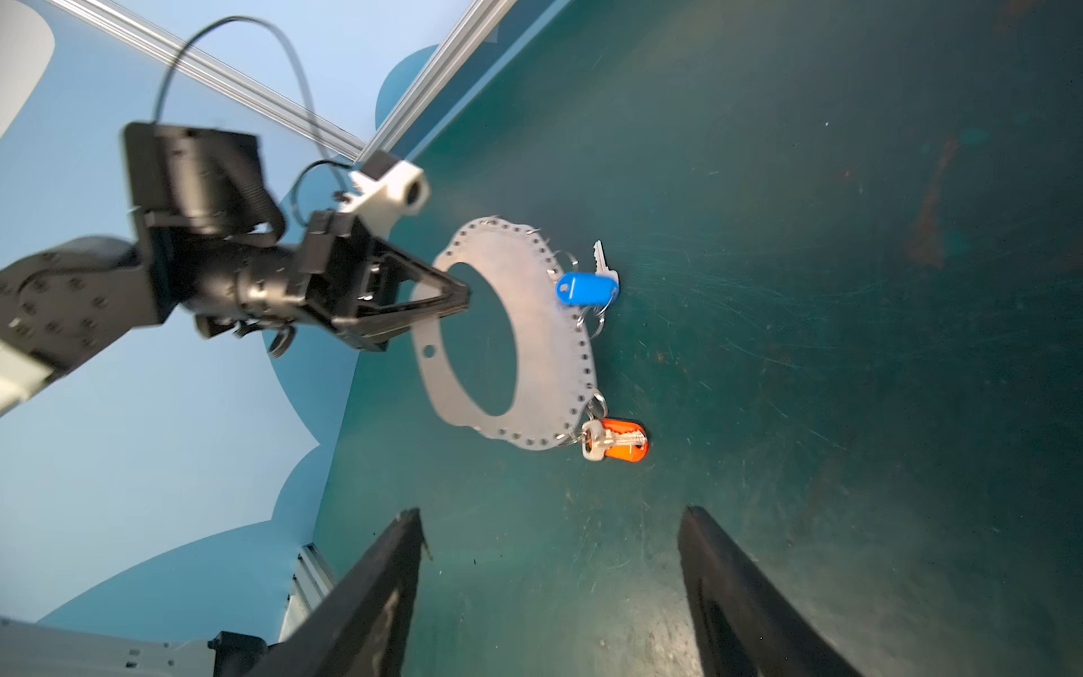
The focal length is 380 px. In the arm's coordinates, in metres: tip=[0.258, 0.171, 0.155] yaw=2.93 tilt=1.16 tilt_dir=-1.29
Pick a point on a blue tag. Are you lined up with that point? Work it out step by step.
Blue tag: pixel (581, 288)
Where the gripper would land if it went straight down: (760, 520)
Offset right in the picture ≈ -0.072 m
Offset up in the picture ≈ 0.136 m
Picture right, in the arm's axes = (cos(yaw), sin(yaw)) = (cos(2.93), sin(2.93)) = (-0.978, 0.210)
Picture up, in the arm's axes = (-sin(yaw), cos(yaw)) = (-0.210, -0.978)
Move = offset right × picture right + offset up × picture up = -0.072 × (-0.978, 0.210) + 0.136 × (-0.210, -0.978) = (0.042, -0.148) m
Goal = tip + move = (0.258, 0.171) + (0.042, -0.148) = (0.300, 0.023) m
Distance to move = √(0.042² + (-0.148)²) = 0.154 m
Lined up (within 0.02 m)? 0.154 ≥ 0.02, so no
